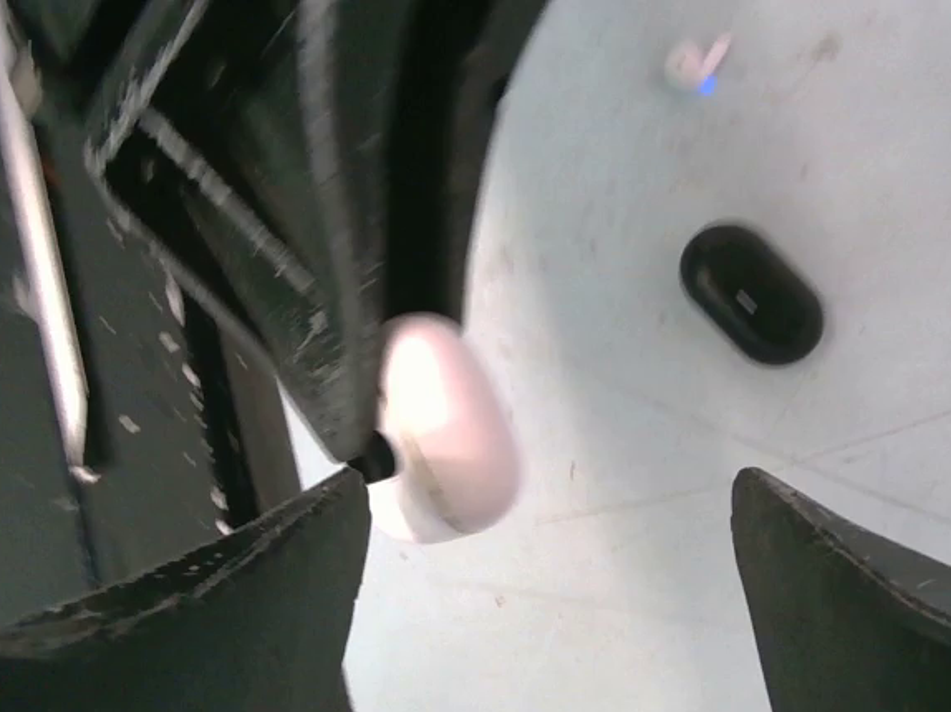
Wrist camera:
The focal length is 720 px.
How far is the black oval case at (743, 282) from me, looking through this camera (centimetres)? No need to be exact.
28 centimetres
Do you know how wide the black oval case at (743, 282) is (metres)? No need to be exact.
0.04 metres
